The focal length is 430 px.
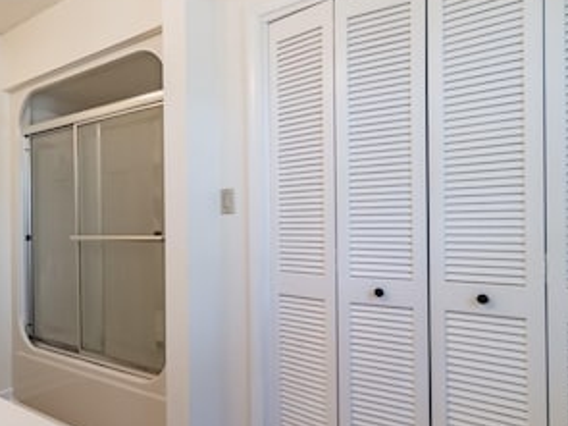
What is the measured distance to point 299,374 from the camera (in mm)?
1753

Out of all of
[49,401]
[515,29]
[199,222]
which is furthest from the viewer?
[49,401]

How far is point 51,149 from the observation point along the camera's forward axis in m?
2.43

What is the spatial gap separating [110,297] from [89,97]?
1.25 meters

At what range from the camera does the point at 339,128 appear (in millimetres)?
1701

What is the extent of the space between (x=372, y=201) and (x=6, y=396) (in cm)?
250

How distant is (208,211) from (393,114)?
789 millimetres

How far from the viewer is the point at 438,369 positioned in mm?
1565

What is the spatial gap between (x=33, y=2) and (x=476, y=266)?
2474 mm

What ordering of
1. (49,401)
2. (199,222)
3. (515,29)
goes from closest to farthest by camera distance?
(515,29), (199,222), (49,401)

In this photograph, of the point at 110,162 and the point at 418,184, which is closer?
the point at 418,184

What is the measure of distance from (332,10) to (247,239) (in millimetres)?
940

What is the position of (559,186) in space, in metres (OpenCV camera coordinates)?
(0.72, -0.07, 1.44)

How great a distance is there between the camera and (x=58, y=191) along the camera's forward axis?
2425mm

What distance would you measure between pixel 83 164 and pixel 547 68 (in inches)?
82.8

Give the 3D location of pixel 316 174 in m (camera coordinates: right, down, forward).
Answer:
(0.09, -0.15, 1.74)

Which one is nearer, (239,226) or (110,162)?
(239,226)

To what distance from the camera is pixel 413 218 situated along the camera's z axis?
63.3 inches

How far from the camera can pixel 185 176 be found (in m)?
1.71

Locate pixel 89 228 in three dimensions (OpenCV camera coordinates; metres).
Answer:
(-1.17, 0.09, 2.32)

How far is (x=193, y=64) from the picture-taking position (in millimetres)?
1777

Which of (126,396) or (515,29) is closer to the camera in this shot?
(515,29)

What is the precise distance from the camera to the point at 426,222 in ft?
5.22
